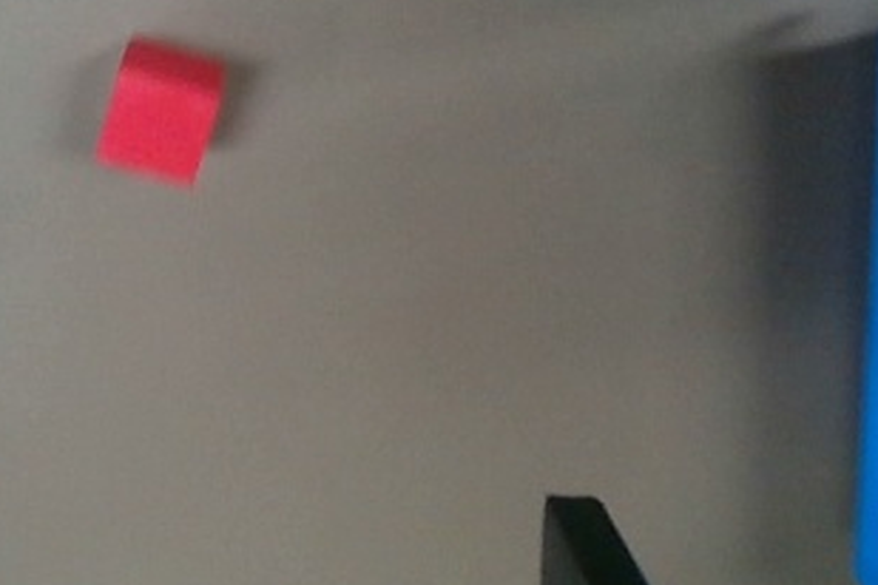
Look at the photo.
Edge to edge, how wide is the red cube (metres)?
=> 0.04 m
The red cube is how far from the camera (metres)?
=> 0.36 m
